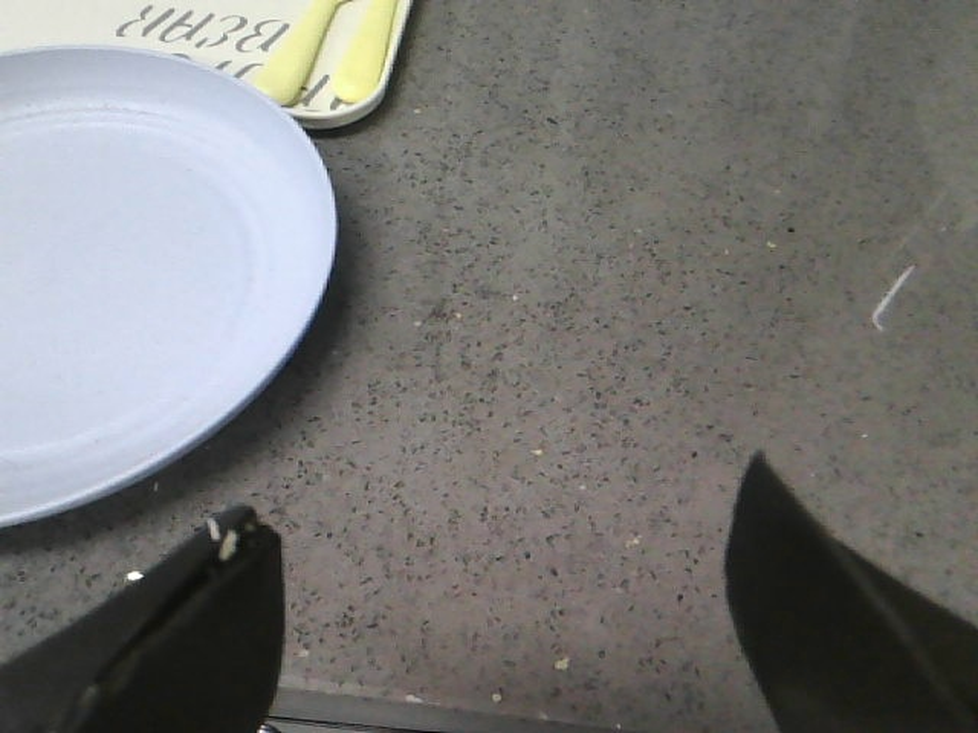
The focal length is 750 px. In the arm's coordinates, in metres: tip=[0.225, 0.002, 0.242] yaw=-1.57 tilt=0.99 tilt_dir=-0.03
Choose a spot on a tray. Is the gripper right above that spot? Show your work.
Tray: pixel (225, 34)
Going straight down, the gripper lands at: (484, 722)
Error right in the picture ~ -0.131 m
Error up in the picture ~ 0.322 m
Picture right, in the arm's axes = (cos(yaw), sin(yaw)) = (cos(-1.57), sin(-1.57)) = (0.001, -1.000)
Picture up, in the arm's axes = (-sin(yaw), cos(yaw)) = (1.000, 0.001)
Move = error right * picture right + error up * picture up = -0.131 * (0.001, -1.000) + 0.322 * (1.000, 0.001) = (0.322, 0.131) m
Goal = tip + move = (0.225, 0.002) + (0.322, 0.131) = (0.547, 0.133) m
Distance to move = sqrt(0.322**2 + 0.131**2) = 0.348 m
Lined up (within 0.02 m)? 0.348 >= 0.02, so no
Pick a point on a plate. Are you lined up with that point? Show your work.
Plate: pixel (168, 209)
Going straight down, the gripper lands at: (484, 722)
Error right in the picture ~ -0.134 m
Error up in the picture ~ 0.198 m
Picture right, in the arm's axes = (cos(yaw), sin(yaw)) = (cos(-1.57), sin(-1.57)) = (0.001, -1.000)
Picture up, in the arm's axes = (-sin(yaw), cos(yaw)) = (1.000, 0.001)
Move = error right * picture right + error up * picture up = -0.134 * (0.001, -1.000) + 0.198 * (1.000, 0.001) = (0.198, 0.134) m
Goal = tip + move = (0.225, 0.002) + (0.198, 0.134) = (0.423, 0.136) m
Distance to move = sqrt(0.198**2 + 0.134**2) = 0.239 m
Lined up (within 0.02 m)? 0.239 >= 0.02, so no
